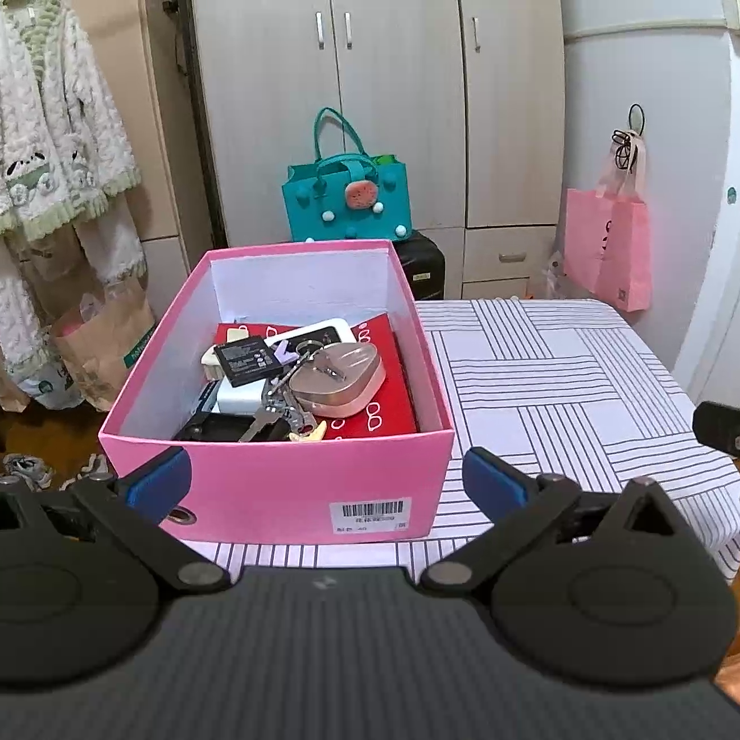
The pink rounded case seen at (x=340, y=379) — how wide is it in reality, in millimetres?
81 millimetres.
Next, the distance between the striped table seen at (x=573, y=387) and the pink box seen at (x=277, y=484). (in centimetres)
33.4 centimetres.
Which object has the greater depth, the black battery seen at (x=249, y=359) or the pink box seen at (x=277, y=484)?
The black battery.
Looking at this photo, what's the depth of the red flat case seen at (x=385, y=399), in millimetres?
358 millimetres.
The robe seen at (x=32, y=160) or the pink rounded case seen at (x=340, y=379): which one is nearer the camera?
The pink rounded case.
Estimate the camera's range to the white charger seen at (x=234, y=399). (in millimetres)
365 millimetres.
